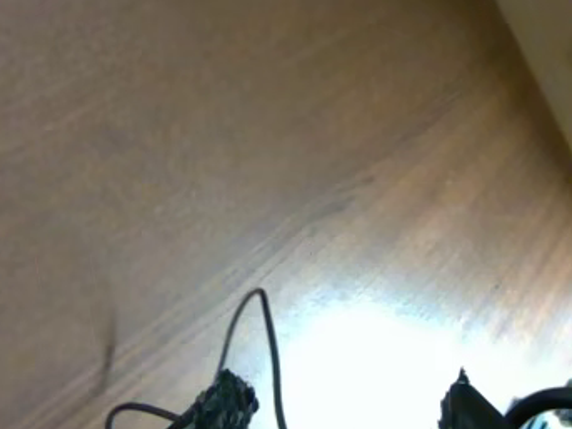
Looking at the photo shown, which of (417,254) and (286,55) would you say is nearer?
(286,55)

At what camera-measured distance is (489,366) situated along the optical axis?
57.9cm

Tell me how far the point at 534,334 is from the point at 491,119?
0.275 metres

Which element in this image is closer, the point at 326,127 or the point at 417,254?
the point at 326,127

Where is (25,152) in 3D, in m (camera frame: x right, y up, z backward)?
(-0.168, 0.040, -0.376)

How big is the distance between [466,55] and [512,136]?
122 millimetres

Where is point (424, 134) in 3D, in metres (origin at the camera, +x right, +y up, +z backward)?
(0.155, 0.089, -0.590)

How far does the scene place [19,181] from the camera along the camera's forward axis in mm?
372

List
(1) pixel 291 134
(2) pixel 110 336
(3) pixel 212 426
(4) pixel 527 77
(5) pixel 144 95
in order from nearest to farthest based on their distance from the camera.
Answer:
(3) pixel 212 426
(2) pixel 110 336
(5) pixel 144 95
(1) pixel 291 134
(4) pixel 527 77

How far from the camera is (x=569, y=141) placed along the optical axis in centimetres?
74.9

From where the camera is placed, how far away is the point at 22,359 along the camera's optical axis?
35.3 centimetres

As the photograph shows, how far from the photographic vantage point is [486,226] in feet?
2.034

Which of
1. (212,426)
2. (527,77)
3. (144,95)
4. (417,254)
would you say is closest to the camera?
(212,426)

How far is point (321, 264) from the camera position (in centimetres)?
48.3

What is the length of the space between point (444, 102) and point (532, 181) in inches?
7.22

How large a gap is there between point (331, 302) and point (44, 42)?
29.7 cm

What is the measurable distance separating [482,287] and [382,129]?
216 millimetres

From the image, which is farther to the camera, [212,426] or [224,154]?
[224,154]

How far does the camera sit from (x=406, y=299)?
1.739 ft

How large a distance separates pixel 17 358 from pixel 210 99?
233 millimetres

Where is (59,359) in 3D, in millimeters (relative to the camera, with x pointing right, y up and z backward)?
(-143, -93, -364)

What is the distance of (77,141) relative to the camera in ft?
1.297

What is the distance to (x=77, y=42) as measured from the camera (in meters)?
0.408
